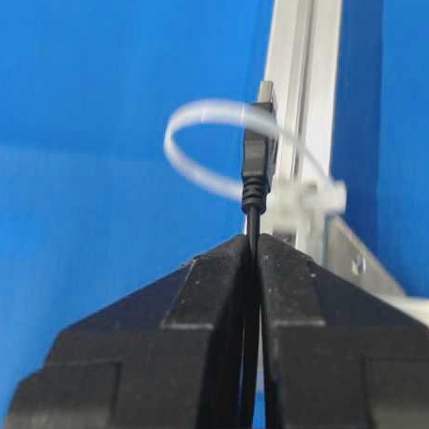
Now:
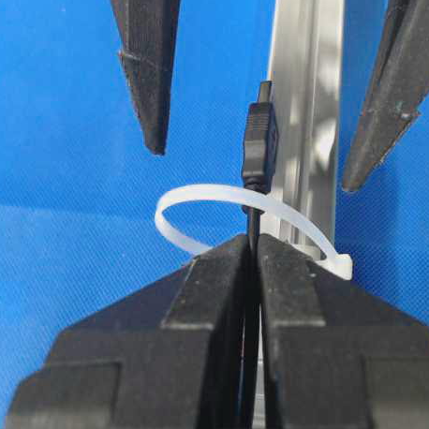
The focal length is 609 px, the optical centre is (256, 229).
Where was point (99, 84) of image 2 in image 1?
[113, 35]
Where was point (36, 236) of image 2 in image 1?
[51, 173]
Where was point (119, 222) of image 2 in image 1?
[131, 162]
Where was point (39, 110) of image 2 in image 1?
[56, 58]
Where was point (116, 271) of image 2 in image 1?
[127, 206]
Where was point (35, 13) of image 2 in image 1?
out of view
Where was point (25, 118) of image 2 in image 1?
[42, 65]
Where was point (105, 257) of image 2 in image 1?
[117, 193]
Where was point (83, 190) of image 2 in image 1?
[97, 132]
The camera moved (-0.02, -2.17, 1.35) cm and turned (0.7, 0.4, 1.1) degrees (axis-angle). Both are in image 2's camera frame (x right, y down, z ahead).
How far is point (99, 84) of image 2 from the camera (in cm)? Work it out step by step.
In image 1: (113, 35)
Lens distortion: small
With the camera's turn undone = (113, 35) rotated by (-0.7, -0.4, -1.1) degrees = (105, 46)
Disparity in y = 46 - 84 = -38 px
Pixels from centre = 46 - 229 = -183 px
Depth = (focal length * move down - pixels from centre * move ahead) / disparity = (609 * (-2.17) - (-183) * 1.35) / (-38) = (-1321.53 - (-247.05)) / (-38) = -1074.48 / (-38) = 28.3 cm
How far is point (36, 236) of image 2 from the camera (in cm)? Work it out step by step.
In image 1: (51, 173)
Lens distortion: small
With the camera's turn undone = (51, 173) rotated by (-0.7, -0.4, -1.1) degrees = (45, 184)
Disparity in y = 184 - 236 = -52 px
Pixels from centre = 184 - 229 = -45 px
Depth = (focal length * move down - pixels from centre * move ahead) / disparity = (609 * (-2.17) - (-45) * 1.35) / (-52) = (-1321.53 - (-60.75)) / (-52) = -1260.78 / (-52) = 24.2 cm
